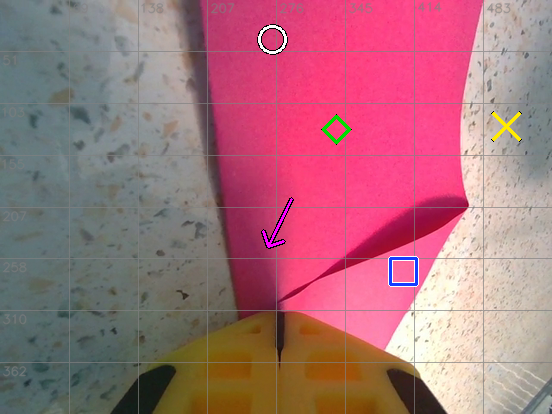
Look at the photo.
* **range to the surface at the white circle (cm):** 6.7
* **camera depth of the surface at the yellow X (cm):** 14.4
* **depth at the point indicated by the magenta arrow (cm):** 8.3
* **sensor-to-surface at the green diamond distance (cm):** 8.5
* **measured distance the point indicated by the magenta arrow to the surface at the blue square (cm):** 6.9
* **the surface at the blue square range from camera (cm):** 12.8
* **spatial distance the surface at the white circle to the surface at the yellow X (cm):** 12.7
